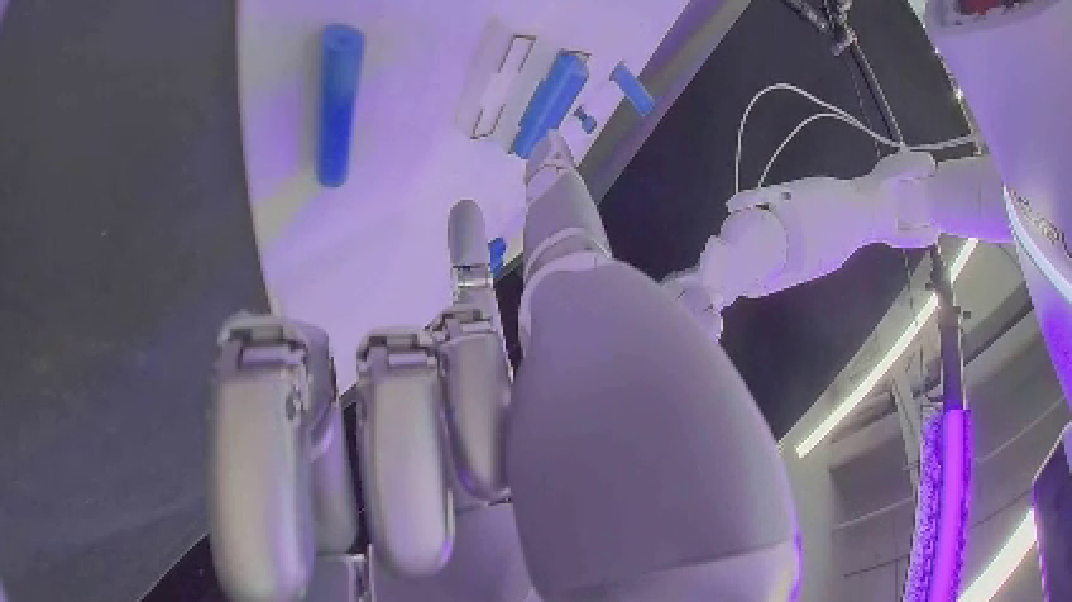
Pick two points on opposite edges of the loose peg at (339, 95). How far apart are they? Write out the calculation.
True size ≈ 4.8 cm
Edges: (334, 186), (343, 27)
Size in the image = √((343 - 334)² + (186 - 27)²) = 159 px
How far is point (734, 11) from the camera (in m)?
0.468
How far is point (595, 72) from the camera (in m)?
0.249
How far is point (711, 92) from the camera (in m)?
0.629
